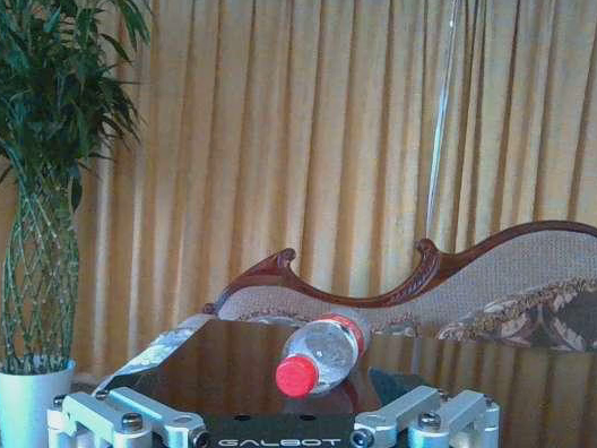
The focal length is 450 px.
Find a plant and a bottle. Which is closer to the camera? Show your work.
Plant: at (49, 102), depth ≈ 170.3 cm
Bottle: at (300, 373), depth ≈ 36.9 cm
Depths: 36.9 < 170.3
Closer to the camera: bottle
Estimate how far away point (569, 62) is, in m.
2.197
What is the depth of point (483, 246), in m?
1.783
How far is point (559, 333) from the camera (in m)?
1.488
